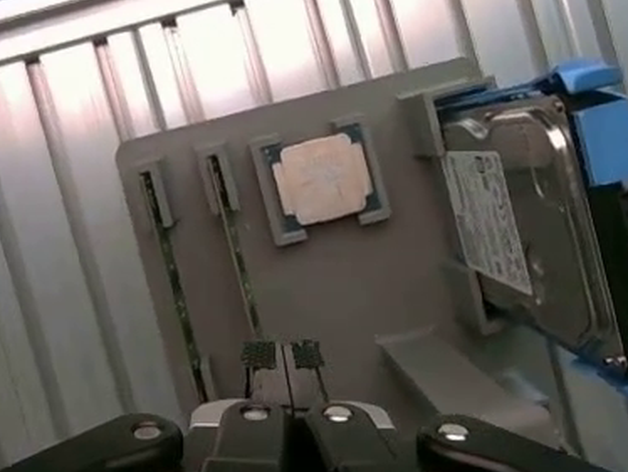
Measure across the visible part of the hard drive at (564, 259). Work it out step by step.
Physical size ~ 10.6 cm
Edge pixels: (527, 84), (586, 362)
Size in pixels = sqrt((586 - 527)**2 + (362 - 84)**2) = 284 px
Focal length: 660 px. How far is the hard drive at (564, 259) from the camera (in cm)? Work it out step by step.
Distance from the camera = focal length * physical size / size in pixels = 660 * 10.6 / 284 = 24.6 cm
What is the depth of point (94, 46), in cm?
37.5
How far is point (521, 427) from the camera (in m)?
0.231
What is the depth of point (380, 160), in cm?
36.5
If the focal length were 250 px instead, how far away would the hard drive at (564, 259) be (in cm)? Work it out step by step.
Distance from the camera = focal length * physical size / size in pixels = 250 * 10.6 / 284 = 9.3 cm
